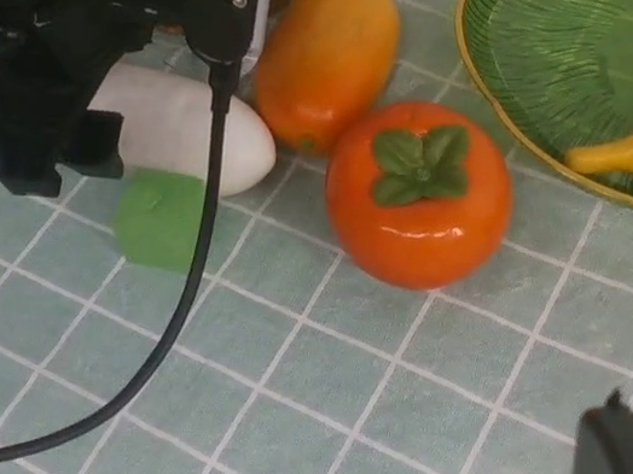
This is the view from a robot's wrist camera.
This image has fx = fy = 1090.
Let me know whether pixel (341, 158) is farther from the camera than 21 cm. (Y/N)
Y

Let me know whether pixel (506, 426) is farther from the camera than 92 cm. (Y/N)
N

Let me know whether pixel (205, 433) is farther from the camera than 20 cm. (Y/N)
Y

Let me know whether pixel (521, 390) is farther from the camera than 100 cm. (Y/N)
N

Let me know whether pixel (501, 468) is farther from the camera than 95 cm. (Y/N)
N

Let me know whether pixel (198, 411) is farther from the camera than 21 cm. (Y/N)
Y

